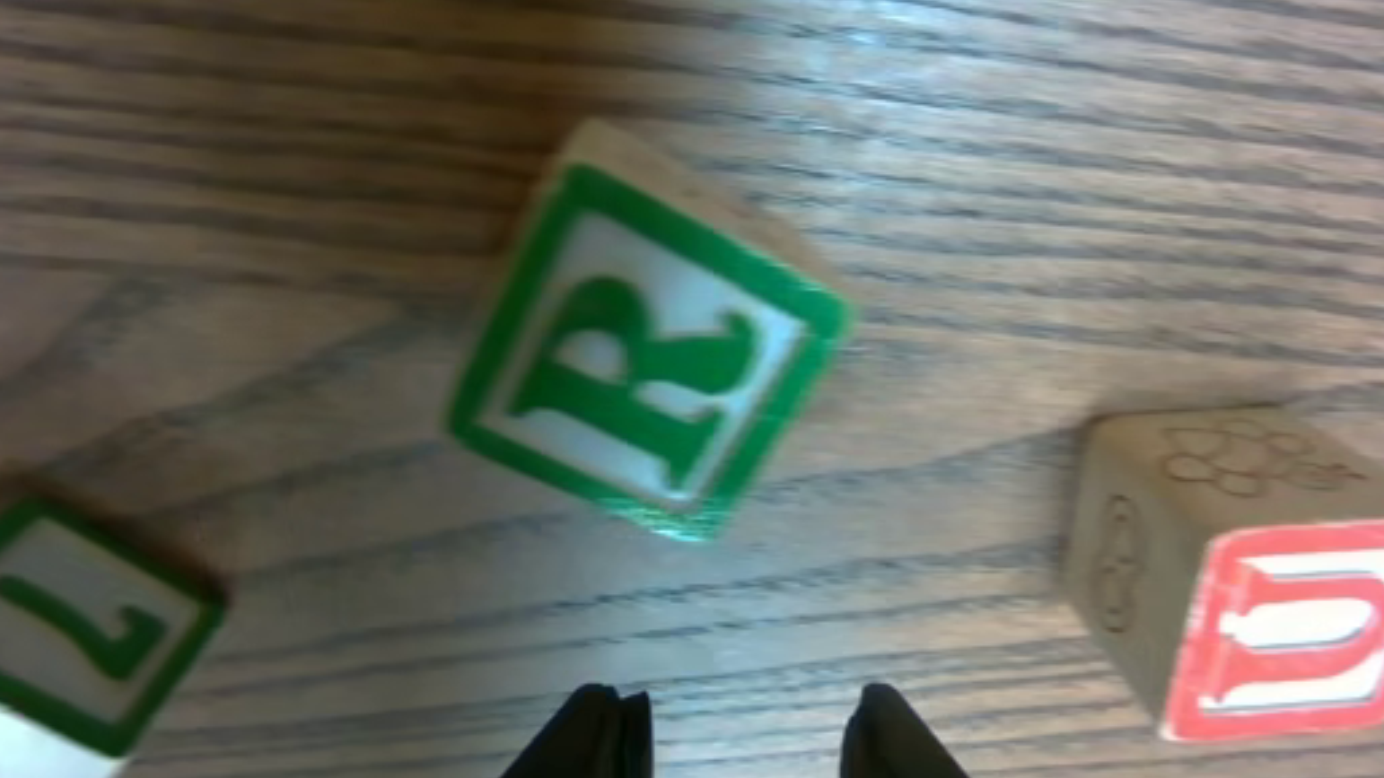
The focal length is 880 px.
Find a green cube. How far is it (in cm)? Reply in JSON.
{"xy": [663, 337], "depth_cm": 8.0}
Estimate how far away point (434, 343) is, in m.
0.11
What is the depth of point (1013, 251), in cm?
11.0
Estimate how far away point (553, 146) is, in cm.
10.1
